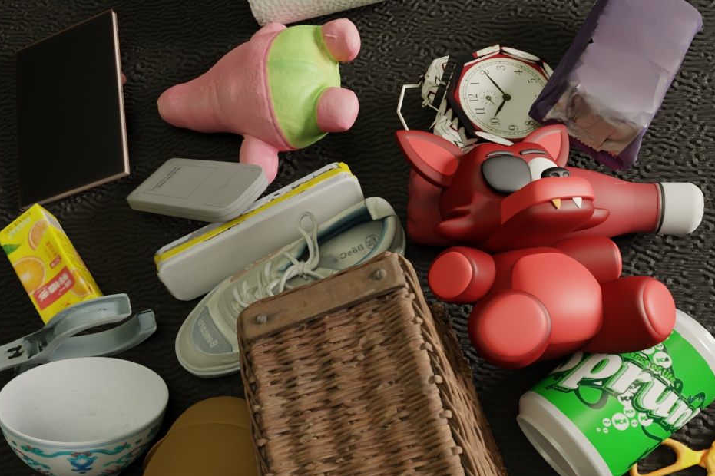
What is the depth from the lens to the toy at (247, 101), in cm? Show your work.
Edge pixels: (181, 128), (348, 19)
Physical size across the view ≈ 20.3 cm
Size in pixels = √((348 - 181)² + (128 - 19)²) = 199 px
Focal length ≈ 700 px
Depth = focal length × physical size / size in pixels = 700 × 20.3 / 199 = 71.4 cm
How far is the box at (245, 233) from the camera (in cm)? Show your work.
Edge pixels: (159, 280), (358, 180)
Physical size across the view ≈ 21.3 cm
Size in pixels = √((358 - 159)² + (280 - 180)²) = 223 px
Depth = focal length × physical size / size in pixels = 700 × 21.3 / 223 = 66.9 cm
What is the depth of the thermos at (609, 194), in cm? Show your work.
Edge pixels: (407, 209), (703, 201)
Physical size across the view ≈ 25.7 cm
Size in pixels = √((703 - 407)² + (209 - 201)²) = 296 px
Depth = focal length × physical size / size in pixels = 700 × 25.7 / 296 = 60.8 cm
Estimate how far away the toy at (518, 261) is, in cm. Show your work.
Edge pixels: (408, 225), (661, 226)
Physical size across the view ≈ 18.6 cm
Size in pixels = √((661 - 408)² + (226 - 225)²) = 253 px
Depth = focal length × physical size / size in pixels = 700 × 18.6 / 253 = 51.5 cm
